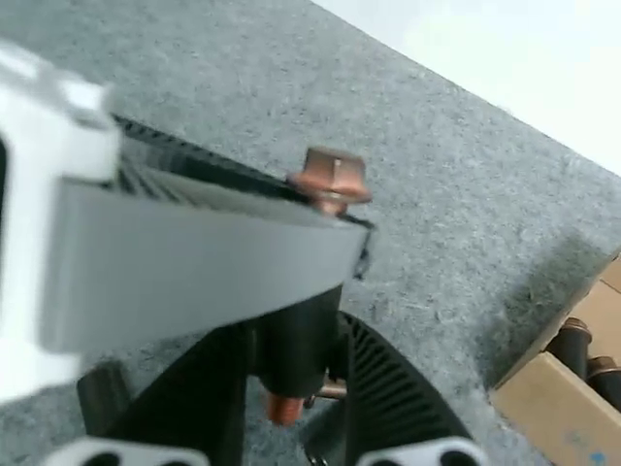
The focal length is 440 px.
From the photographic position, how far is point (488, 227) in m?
0.342

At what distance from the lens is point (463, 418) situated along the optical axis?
225 mm

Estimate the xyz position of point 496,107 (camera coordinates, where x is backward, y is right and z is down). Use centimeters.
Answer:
(-47.4, 18.8, -13.6)

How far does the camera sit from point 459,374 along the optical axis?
0.798ft

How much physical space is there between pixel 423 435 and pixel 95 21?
0.490 m

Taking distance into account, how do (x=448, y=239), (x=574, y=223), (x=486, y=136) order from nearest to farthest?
(x=448, y=239) < (x=574, y=223) < (x=486, y=136)

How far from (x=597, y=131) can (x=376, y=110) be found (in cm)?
19.6

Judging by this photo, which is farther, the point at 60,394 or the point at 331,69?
the point at 331,69

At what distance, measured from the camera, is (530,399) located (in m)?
0.203

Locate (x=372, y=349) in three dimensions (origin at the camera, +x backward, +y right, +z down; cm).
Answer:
(-10.7, 1.2, 2.8)

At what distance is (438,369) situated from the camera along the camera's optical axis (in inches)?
9.55

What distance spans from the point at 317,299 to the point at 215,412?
38mm

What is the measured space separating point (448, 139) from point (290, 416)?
1.172 feet

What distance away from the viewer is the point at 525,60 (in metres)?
0.394

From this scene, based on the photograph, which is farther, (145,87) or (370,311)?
(145,87)

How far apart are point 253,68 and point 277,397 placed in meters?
0.383

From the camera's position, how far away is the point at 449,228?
33.2 cm

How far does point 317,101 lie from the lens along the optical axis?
42.0 cm

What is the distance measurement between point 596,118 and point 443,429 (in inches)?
15.55

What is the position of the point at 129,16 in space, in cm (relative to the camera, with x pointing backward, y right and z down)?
(-45.1, -19.8, -22.2)

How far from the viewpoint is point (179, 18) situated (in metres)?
0.471

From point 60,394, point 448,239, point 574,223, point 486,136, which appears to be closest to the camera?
point 60,394

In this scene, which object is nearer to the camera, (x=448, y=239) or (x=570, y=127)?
(x=448, y=239)
